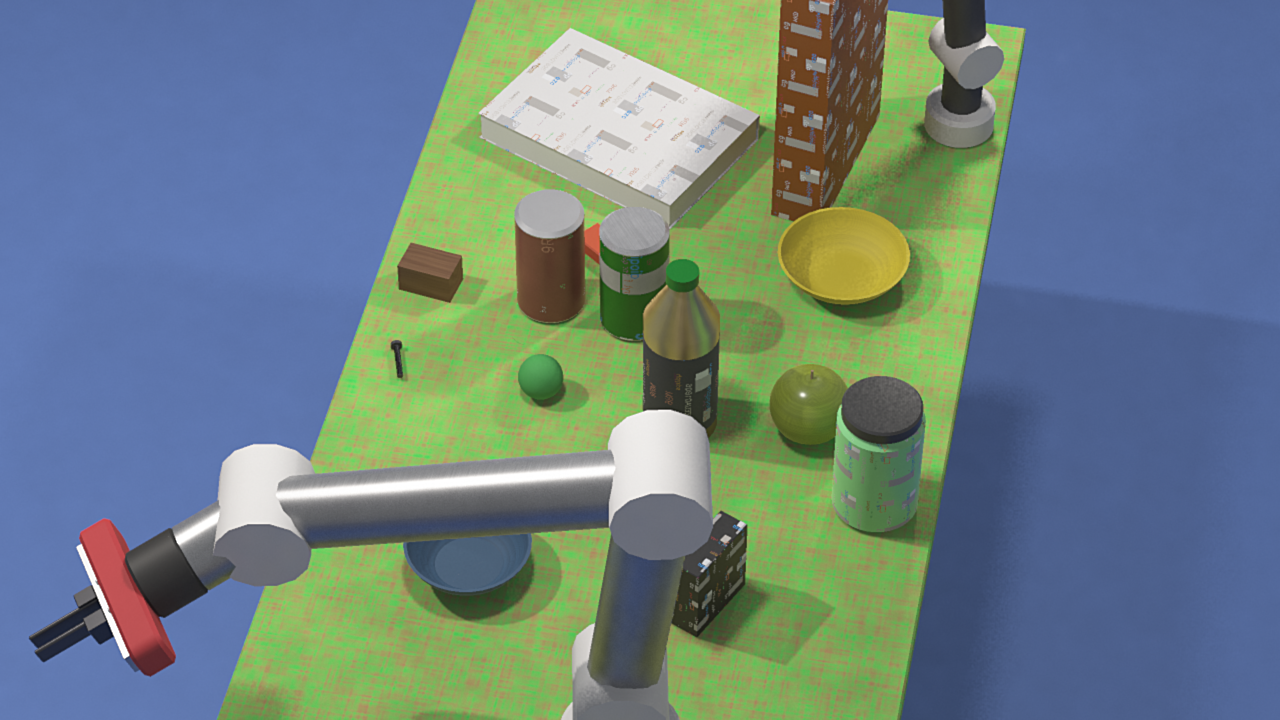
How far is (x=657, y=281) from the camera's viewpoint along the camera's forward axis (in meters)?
3.132

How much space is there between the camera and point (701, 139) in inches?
131.11

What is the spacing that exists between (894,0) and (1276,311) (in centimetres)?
74.0

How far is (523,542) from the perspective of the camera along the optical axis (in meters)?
2.978

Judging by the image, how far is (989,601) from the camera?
3810 millimetres

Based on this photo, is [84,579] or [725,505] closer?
[725,505]

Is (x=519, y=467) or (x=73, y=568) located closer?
(x=519, y=467)

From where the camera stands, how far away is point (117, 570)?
2725 mm

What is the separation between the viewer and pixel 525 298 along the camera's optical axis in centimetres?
318.5

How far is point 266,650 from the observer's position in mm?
2923

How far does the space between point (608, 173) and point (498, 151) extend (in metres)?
0.135

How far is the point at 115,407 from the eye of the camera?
4014 millimetres

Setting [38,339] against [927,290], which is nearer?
[927,290]

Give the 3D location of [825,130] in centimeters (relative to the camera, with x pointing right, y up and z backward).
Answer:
(17.8, 22.0, -319.4)

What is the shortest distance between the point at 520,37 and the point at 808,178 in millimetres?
409

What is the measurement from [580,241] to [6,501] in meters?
1.070

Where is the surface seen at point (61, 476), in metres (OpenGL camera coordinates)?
(-0.685, -0.138, -3.937)

